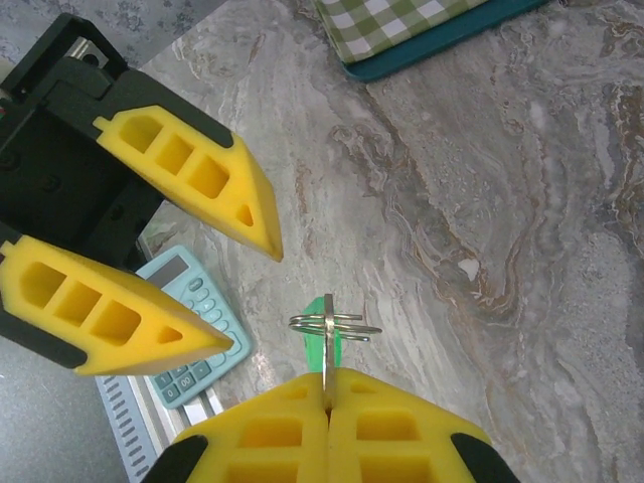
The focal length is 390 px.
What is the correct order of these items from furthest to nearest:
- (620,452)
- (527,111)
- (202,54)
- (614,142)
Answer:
(202,54)
(527,111)
(614,142)
(620,452)

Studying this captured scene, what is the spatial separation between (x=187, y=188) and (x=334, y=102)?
1.321ft

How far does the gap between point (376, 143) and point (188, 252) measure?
0.245m

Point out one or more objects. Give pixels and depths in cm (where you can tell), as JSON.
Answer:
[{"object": "teal calculator", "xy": [207, 305], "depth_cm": 42.5}, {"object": "small bright-green flat tag", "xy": [317, 340]}, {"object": "keyring", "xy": [337, 324]}]

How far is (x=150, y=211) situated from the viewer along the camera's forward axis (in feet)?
0.564

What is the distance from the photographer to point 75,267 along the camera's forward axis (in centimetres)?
10.8

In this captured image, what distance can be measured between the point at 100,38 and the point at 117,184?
52mm

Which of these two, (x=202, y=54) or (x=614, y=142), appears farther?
(x=202, y=54)

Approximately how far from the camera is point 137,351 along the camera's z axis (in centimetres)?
10.7

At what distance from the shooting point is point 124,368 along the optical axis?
0.108 metres

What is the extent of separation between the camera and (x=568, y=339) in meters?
0.345

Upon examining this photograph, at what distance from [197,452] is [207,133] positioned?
3.50 inches

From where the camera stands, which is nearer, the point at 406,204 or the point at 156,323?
the point at 156,323

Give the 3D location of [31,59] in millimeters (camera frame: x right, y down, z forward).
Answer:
(-93, -58, 124)

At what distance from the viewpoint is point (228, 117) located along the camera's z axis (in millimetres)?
521

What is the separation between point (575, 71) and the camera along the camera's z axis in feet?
1.349

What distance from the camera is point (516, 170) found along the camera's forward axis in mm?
399

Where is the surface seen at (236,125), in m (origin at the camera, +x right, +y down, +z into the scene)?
(-0.113, -0.153, 0.513)
